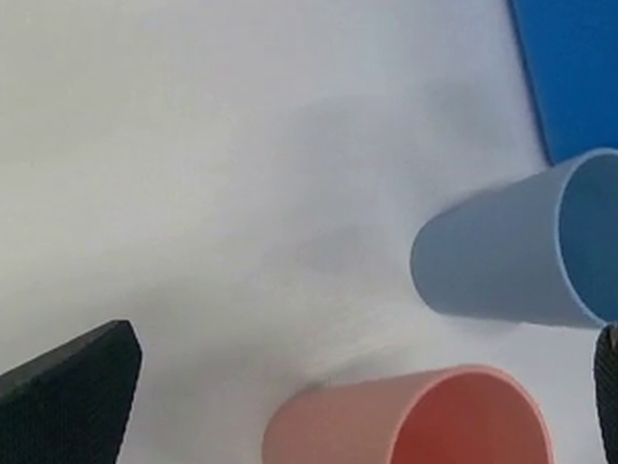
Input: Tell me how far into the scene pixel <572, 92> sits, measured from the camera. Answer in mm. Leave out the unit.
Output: 478
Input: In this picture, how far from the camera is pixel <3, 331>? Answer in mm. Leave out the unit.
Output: 349
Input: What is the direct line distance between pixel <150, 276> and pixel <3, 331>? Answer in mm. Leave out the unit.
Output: 68
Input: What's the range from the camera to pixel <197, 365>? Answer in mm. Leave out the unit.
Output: 388
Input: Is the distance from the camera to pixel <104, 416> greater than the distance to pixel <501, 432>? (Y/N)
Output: N.
